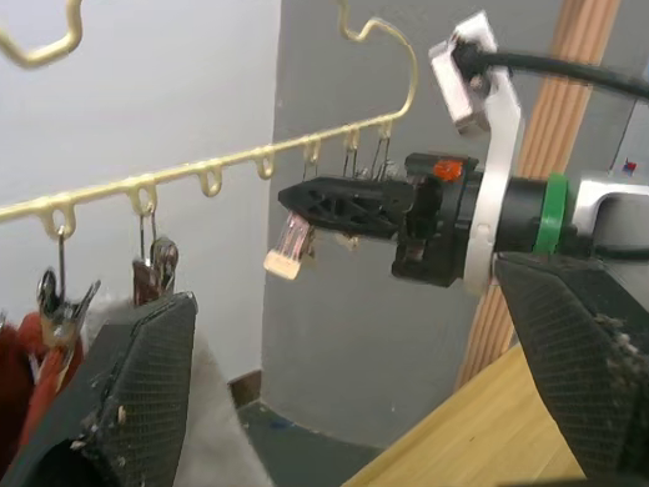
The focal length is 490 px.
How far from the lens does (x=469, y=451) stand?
0.431 metres

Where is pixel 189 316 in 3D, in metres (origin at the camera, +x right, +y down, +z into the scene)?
(-0.029, 0.016, 0.104)

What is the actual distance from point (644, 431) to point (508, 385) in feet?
1.603

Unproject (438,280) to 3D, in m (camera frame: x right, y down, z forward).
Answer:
(0.052, 0.017, 0.228)

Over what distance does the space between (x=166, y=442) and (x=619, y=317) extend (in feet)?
0.239

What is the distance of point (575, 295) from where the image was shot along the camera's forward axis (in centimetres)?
7.6

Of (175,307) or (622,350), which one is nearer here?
(622,350)

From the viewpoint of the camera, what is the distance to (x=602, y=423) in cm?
7.0

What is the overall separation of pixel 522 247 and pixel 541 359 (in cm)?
12.8

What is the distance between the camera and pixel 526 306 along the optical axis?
95 mm

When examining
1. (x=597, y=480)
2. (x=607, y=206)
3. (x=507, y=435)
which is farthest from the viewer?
(x=507, y=435)

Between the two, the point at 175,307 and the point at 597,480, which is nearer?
the point at 597,480

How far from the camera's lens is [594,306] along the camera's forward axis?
2.88 inches

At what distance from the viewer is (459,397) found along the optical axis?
0.490m

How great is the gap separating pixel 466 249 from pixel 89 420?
0.182 metres

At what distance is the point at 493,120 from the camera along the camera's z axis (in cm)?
20.9

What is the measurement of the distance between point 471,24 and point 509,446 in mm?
378

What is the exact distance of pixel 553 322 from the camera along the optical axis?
0.083m

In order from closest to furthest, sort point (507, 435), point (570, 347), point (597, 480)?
1. point (597, 480)
2. point (570, 347)
3. point (507, 435)

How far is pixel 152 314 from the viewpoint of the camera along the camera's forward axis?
0.286 ft

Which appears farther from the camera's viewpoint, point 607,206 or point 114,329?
point 607,206

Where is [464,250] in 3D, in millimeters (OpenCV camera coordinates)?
(61, 3, 217)
